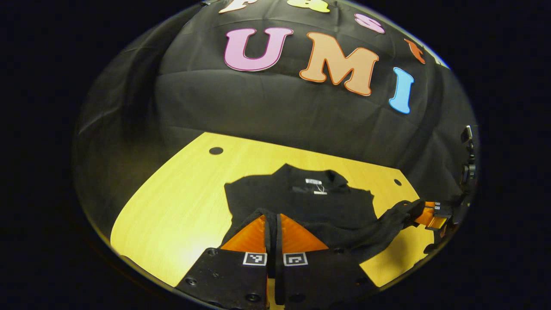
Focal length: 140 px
Straight-line distance, the black garment seen at column 301, row 203 to the yellow table seen at column 172, row 203? Use a full sentence. The black garment seen at column 301, row 203 and the yellow table seen at column 172, row 203 are 0.300 m apart.
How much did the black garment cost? Can't tell from the photo.
Along the optical axis, what's the offset from point column 326, row 212 to point column 351, row 147? Use a full sentence. Behind point column 326, row 212, at a greater camera distance, sits point column 351, row 147, by 0.306 m.
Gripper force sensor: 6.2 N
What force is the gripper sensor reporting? The gripper force sensor reads 6.2 N.
i need the depth for the yellow table seen at column 172, row 203
Use a full sentence. The distance between the camera and the yellow table seen at column 172, row 203 comes out to 0.231 m.
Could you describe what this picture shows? A fisheye view shows a black garment lying on a light wooden table, with orange gripper fingers in front and colorful letters on a dark cloth backdrop behind.
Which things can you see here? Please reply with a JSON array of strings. ["black garment", "light wooden table", "dark cloth backdrop", "colorful letters", "orange gripper fingers", "black-and-white square markers"]
The black garment seen at column 301, row 203 or point column 336, row 163, farther from camera? Use a full sentence. From the camera's viewpoint, the farther of the black garment seen at column 301, row 203 and point column 336, row 163 is point column 336, row 163.
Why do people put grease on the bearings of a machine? Grease reduces friction and wear so the parts turn smoothly.
